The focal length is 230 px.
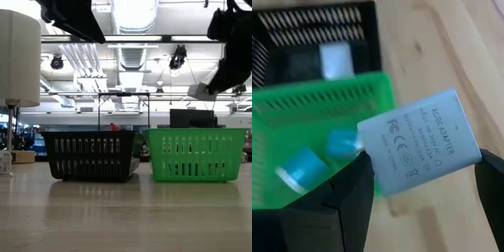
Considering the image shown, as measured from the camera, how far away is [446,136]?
0.092 m

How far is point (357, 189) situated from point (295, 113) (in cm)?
19.8

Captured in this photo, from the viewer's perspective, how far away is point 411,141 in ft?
0.310

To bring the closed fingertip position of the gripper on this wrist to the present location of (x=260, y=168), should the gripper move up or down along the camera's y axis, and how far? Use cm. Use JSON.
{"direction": "down", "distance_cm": 2.4}

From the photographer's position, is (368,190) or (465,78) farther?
(465,78)

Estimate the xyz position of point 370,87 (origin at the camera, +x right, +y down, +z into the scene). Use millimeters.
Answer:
(-7, -39, 230)

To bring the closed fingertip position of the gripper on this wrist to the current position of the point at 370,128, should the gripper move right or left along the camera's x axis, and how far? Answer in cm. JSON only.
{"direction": "left", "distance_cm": 2.8}

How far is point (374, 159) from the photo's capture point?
0.097 m

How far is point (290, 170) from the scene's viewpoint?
8.47 inches

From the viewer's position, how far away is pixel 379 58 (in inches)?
9.43

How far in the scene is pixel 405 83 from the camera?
28.2 cm

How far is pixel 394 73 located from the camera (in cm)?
29.0

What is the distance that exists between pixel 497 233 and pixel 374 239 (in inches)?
6.24

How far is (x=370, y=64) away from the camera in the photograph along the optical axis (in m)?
0.290

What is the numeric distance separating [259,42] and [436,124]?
281mm

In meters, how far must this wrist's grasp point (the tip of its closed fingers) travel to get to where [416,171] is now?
0.014

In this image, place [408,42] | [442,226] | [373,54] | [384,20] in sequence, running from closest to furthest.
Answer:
1. [442,226]
2. [373,54]
3. [408,42]
4. [384,20]

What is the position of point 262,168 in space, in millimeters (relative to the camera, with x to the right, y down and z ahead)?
(-115, 43, 245)

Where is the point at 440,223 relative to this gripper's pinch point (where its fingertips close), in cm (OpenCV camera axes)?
(3.6, 7.7, 10.7)

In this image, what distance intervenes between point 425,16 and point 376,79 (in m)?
0.173

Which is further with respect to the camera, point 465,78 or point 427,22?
point 427,22

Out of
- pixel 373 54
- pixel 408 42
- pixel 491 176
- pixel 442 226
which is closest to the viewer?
pixel 491 176

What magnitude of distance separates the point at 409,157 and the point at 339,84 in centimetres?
14.5

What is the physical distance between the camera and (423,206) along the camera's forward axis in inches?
8.74

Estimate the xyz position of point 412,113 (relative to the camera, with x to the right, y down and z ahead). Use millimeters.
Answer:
(15, -5, 95)

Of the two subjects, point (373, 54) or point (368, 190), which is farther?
point (373, 54)

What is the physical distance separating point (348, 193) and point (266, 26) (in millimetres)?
290
